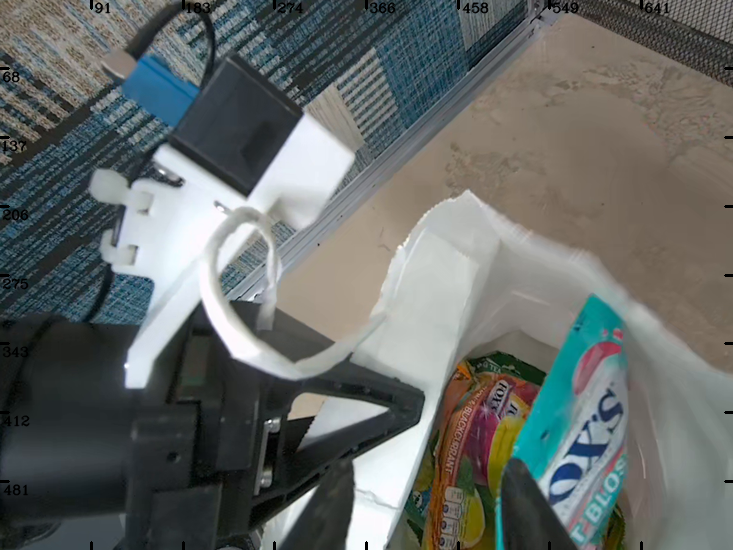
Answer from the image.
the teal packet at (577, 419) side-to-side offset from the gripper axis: Right: 2.8 in.
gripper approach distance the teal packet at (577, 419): 3.0 in.
